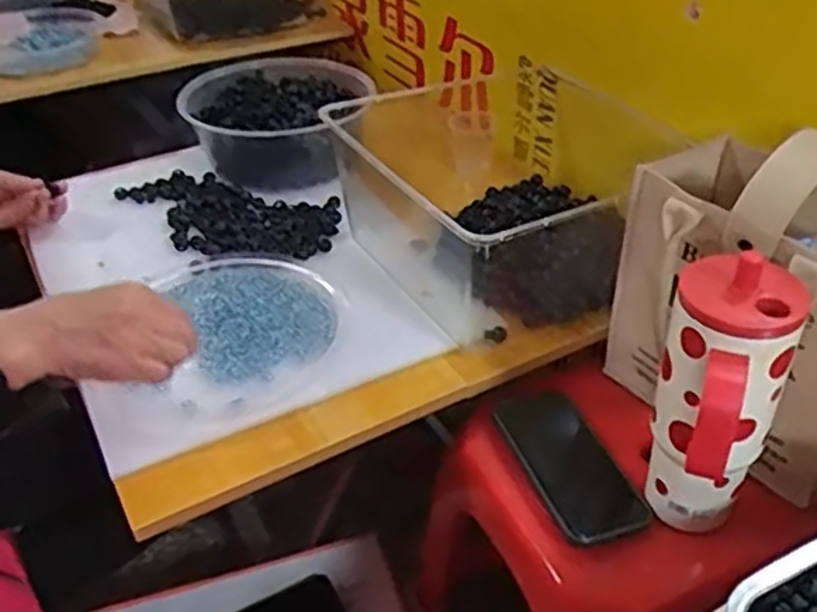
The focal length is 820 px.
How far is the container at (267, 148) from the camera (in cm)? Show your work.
Endpoints: (178, 93), (376, 93)
Physical size ≈ 24.5 cm
Size in the image = 376 - 178 = 198 px
Distance from the camera = focal length × physical size / size in the image = 820 × 24.5 / 198 = 101.5 cm
